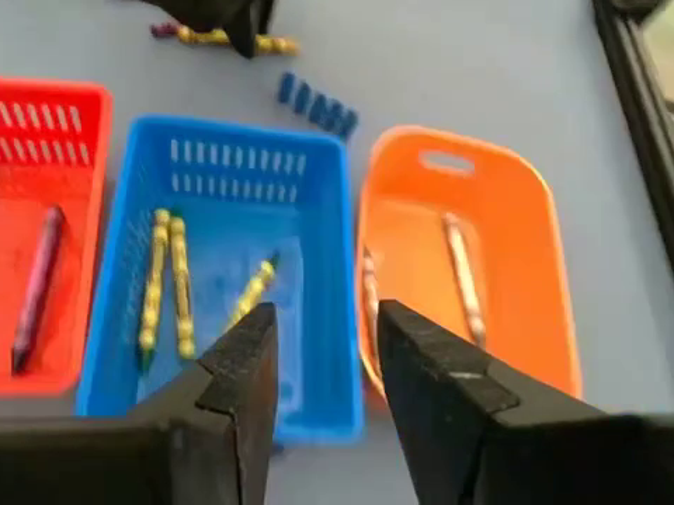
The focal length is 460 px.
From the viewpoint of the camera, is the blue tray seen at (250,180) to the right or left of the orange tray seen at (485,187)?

left

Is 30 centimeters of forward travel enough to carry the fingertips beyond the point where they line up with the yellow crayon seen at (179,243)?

yes

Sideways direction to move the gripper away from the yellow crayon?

right

